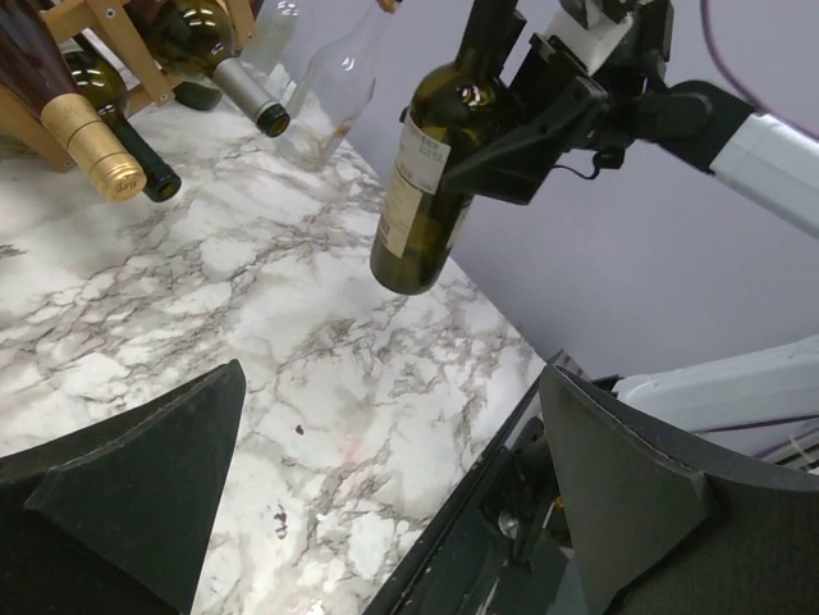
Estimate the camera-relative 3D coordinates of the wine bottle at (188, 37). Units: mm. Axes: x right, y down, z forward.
-189, -231, 416
